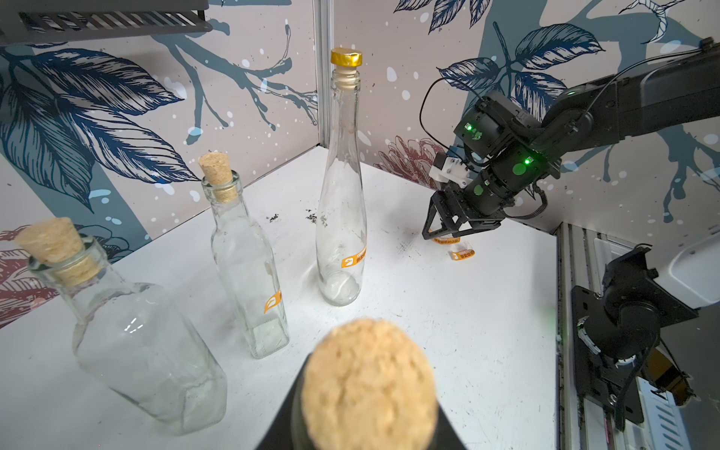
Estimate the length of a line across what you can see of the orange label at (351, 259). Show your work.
True size ≈ 4.0 cm
Endpoints: (341, 266), (365, 252)
Apparent size = √((365 − 341)² + (266 − 252)²) = 28 px
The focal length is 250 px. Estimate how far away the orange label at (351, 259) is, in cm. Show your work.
Distance from the camera = focal length × true size ÷ apparent size = 250 × 4.0 ÷ 28 = 35.7 cm
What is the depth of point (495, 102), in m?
0.324
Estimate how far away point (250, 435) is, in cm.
29.5
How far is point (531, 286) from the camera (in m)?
0.481
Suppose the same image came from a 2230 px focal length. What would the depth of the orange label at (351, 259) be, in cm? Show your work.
Distance from the camera = focal length × true size ÷ apparent size = 2230 × 4.0 ÷ 28 = 318.6 cm
